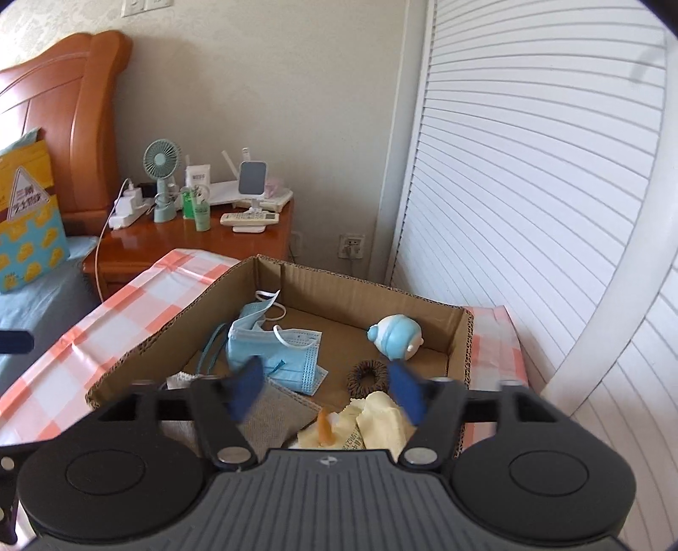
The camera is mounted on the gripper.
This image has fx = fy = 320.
Need to know the nearer one: the round blue-and-white toy near <396, 335> or the grey cloth near <279, 412>.

grey cloth

